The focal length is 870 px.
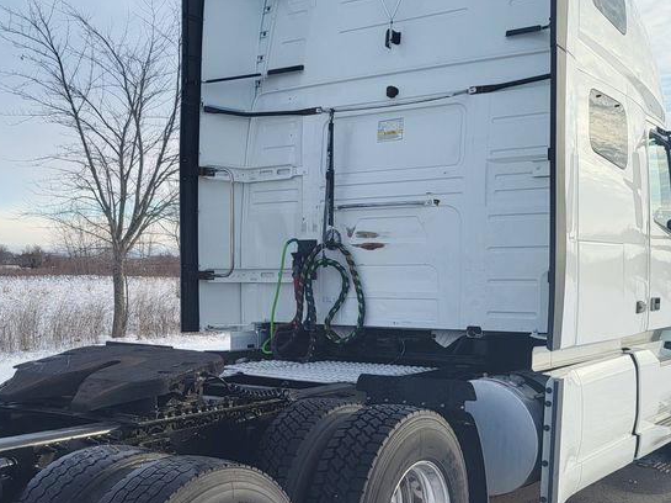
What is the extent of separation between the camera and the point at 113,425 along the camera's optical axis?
3.23 meters

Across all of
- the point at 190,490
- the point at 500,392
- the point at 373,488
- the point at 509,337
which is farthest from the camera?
the point at 509,337

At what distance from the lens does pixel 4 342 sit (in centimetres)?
1288

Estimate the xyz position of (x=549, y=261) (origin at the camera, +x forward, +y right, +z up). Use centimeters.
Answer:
(474, 112, -6)

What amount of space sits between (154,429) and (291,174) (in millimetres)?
2766

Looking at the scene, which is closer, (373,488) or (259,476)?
(259,476)

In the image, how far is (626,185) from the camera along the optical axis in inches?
230

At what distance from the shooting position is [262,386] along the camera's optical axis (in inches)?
182

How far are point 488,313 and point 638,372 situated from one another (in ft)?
4.60

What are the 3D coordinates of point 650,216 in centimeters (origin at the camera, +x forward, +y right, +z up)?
(634, 217, 23)

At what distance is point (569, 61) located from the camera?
4821mm

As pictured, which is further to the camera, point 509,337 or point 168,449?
point 509,337

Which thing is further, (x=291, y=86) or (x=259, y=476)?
(x=291, y=86)

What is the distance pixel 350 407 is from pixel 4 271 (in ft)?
124

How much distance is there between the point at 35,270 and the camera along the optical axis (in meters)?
38.6

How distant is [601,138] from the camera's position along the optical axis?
5427 mm

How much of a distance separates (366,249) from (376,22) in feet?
4.70

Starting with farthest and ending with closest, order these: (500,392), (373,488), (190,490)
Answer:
(500,392), (373,488), (190,490)

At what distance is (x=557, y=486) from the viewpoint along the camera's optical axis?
4.66 metres

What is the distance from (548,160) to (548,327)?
92 centimetres

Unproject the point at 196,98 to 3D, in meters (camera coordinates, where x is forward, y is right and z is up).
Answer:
(5.79, -0.93, 1.02)

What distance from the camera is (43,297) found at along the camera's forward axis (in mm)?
20285

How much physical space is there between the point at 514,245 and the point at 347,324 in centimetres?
119
